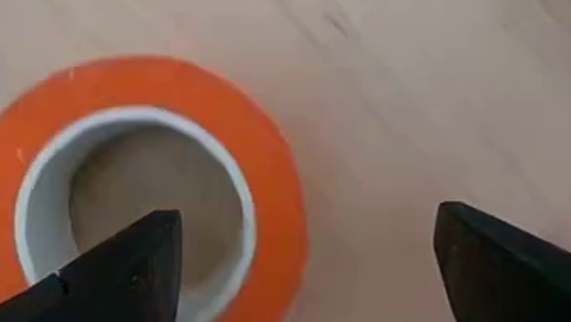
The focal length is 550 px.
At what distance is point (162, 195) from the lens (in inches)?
4.58

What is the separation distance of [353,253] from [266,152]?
30mm

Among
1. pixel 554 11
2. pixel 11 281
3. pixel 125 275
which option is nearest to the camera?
pixel 125 275

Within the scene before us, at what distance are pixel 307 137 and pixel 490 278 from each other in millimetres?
47

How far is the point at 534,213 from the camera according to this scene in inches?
4.85

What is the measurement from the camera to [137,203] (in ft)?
0.38

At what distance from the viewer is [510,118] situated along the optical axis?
4.81 inches

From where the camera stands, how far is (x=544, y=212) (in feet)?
0.41

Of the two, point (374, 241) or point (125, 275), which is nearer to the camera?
point (125, 275)

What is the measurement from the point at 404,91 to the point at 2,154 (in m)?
0.08

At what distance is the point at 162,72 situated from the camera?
109mm

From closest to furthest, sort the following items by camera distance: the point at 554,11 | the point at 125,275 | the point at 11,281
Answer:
the point at 125,275, the point at 11,281, the point at 554,11

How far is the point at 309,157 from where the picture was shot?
0.12 meters

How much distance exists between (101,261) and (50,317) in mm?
16

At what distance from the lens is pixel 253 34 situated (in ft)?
0.38

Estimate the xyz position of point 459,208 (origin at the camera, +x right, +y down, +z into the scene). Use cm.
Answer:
(3.2, 0.9, 10.5)

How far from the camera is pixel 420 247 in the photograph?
0.399ft

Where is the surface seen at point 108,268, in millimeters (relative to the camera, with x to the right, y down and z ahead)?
(-24, 15, 76)

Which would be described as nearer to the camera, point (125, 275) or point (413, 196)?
point (125, 275)

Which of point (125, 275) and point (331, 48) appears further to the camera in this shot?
point (331, 48)

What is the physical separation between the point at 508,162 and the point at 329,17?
0.05m

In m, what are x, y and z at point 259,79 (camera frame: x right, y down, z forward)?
(-0.006, -0.018, 0.117)

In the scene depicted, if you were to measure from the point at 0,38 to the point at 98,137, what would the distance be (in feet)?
0.10
